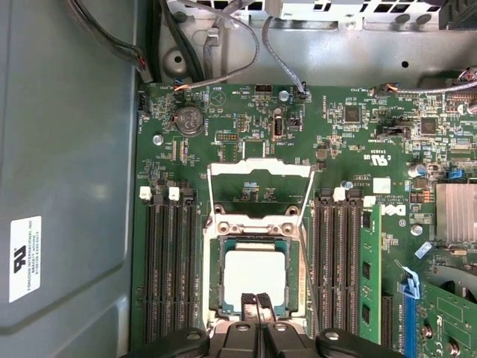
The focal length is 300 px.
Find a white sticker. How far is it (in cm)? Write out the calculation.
Location: (24, 258)
Opposite edges: (24, 295), (25, 219)
Apparent size = sqrt((25 - 24)^2 + (295 - 219)^2) = 76 px
True size: about 3.0 cm
Depth = focal length * true size / apparent size = 300 * 3.0 / 76 = 11.8 cm
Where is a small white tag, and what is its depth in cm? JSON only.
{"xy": [381, 186], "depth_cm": 22.0}
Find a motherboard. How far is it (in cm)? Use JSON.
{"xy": [245, 120], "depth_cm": 22.3}
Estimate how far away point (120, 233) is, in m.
0.204
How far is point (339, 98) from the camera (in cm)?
22.3
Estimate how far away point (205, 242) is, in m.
0.217
